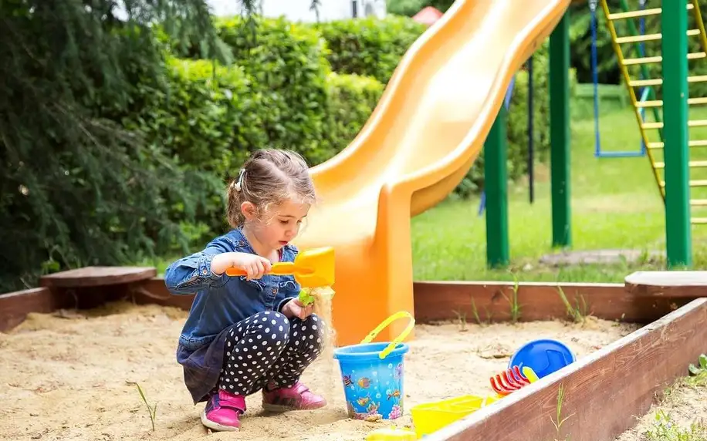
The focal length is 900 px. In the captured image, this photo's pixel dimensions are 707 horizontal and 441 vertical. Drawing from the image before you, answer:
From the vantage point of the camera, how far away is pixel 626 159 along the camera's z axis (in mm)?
13094

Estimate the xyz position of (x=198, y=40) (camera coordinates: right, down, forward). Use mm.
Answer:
(-812, -946, 4711)

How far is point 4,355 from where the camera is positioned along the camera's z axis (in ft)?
11.3

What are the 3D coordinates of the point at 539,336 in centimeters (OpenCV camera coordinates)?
(73, 46, 354)

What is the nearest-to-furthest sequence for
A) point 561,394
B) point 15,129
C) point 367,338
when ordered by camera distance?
point 561,394 → point 367,338 → point 15,129

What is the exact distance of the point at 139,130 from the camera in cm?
624

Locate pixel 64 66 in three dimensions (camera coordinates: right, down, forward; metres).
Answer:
(-1.51, -0.80, 4.69)

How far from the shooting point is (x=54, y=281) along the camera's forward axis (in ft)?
14.0

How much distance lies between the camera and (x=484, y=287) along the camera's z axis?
396 cm

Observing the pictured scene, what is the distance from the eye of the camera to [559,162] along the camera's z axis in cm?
634

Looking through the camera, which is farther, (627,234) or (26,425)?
(627,234)

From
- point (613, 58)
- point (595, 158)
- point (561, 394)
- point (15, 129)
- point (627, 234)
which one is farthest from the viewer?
point (613, 58)

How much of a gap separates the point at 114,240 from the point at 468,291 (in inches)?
101

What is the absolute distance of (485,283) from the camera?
3.97 meters

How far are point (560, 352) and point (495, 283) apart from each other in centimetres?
129

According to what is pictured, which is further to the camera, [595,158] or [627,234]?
[595,158]

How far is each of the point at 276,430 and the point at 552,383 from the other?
75cm

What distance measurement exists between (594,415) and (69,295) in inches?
118

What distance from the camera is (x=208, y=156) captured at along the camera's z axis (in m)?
7.18

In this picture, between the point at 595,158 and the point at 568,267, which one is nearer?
the point at 568,267

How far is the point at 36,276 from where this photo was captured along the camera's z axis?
5039 mm

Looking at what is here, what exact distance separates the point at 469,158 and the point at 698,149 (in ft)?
31.7

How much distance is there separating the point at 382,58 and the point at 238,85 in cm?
398
